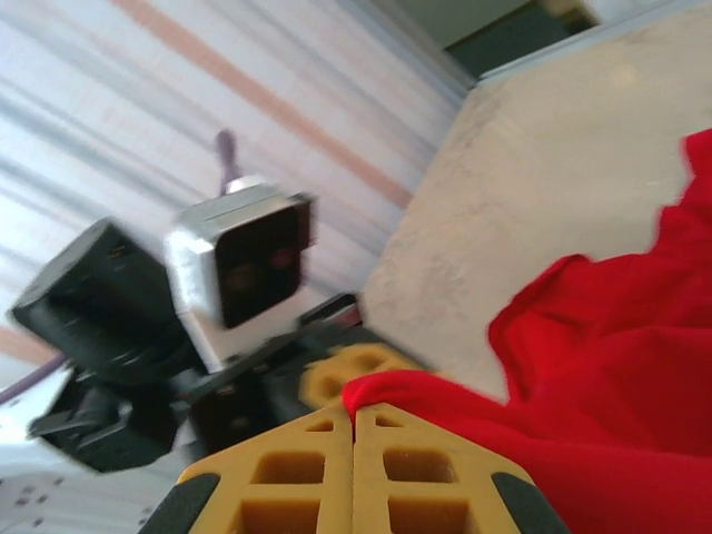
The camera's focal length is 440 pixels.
**The spot at x=429, y=435 and the spot at x=156, y=38: which is further from the camera?
[1] the spot at x=156, y=38
[2] the spot at x=429, y=435**
1

**How far is it from the spot at x=553, y=270 over to the spot at x=137, y=38?
[1] 12 in
[2] 26 in
[3] 6 in
[4] 3 in**
2

**What's the distance from my viewpoint to the spot at x=553, y=270?
[1] 7 in
[2] 17 in
[3] 5 in
[4] 11 in**
2

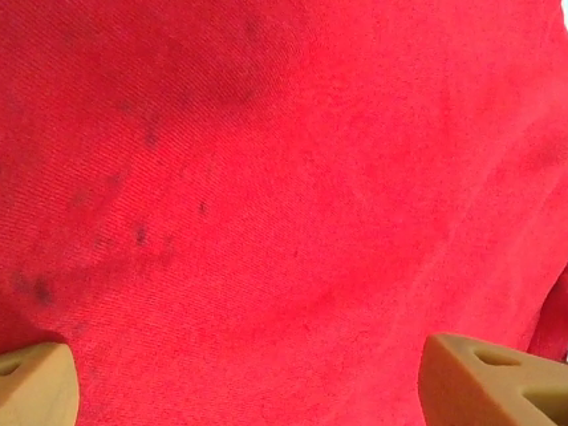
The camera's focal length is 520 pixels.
**The spot at x=425, y=333 and the spot at x=308, y=213: which is further from the camera?
[1] the spot at x=308, y=213
[2] the spot at x=425, y=333**
2

**How far is it from the spot at x=299, y=240 over to the spot at x=425, y=333?
[1] 2 in
[2] 4 in**
2

**What's the distance from my viewpoint to the spot at x=80, y=15?
[1] 3 in
[2] 2 in
[3] 5 in**
1

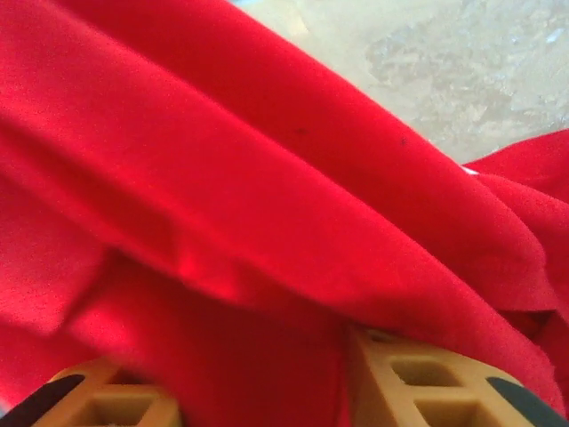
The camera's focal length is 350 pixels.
**The spot at x=532, y=19 and the spot at x=452, y=322: which is further from the camera?
[1] the spot at x=532, y=19
[2] the spot at x=452, y=322**
1

**How far is it from the spot at x=431, y=16 over to the spot at x=430, y=306?
[1] 10 in
[2] 16 in
[3] 25 in
[4] 6 in**
2

**What's the distance from my viewpoint to the spot at x=399, y=113?
[1] 7 in
[2] 14 in**
2

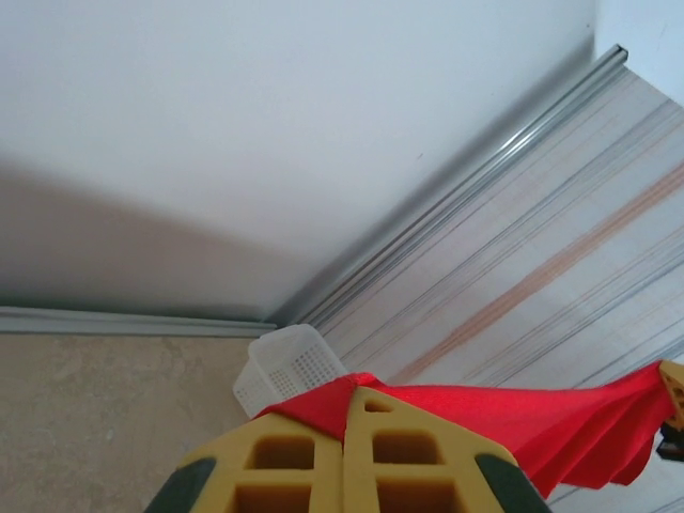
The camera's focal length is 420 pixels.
**The spot at x=308, y=348 and the spot at x=58, y=484: which is further from the camera?
[1] the spot at x=58, y=484
[2] the spot at x=308, y=348**
2

**How far is it from the spot at x=422, y=218 over to the spot at x=308, y=348?
[1] 16 in
[2] 7 in**
1

**What's the distance from my viewpoint to the spot at x=234, y=181?
[1] 13 in
[2] 6 in
[3] 26 in**
3

